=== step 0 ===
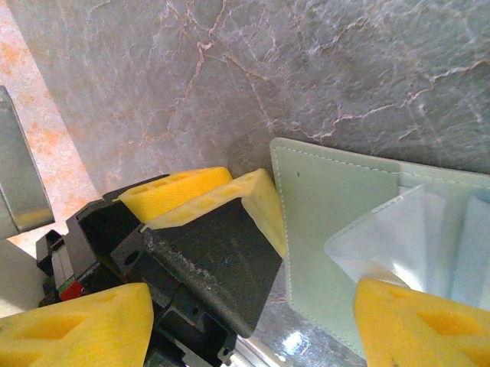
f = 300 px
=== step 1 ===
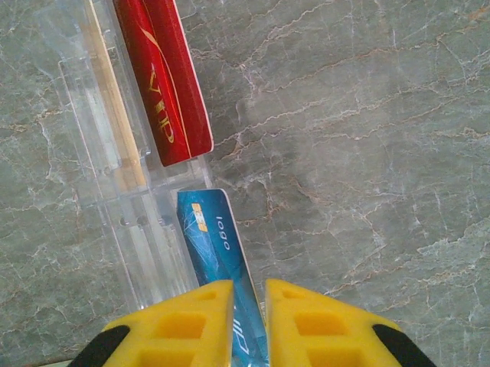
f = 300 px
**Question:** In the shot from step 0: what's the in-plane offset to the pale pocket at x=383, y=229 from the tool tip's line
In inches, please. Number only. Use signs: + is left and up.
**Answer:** -2.0, 0.3

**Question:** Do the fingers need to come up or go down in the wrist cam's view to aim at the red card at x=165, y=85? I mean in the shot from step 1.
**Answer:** up

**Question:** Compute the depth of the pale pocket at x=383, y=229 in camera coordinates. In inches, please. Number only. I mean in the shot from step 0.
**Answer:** 4.3

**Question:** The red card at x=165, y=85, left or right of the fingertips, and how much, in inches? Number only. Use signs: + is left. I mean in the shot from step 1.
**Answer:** 1.1

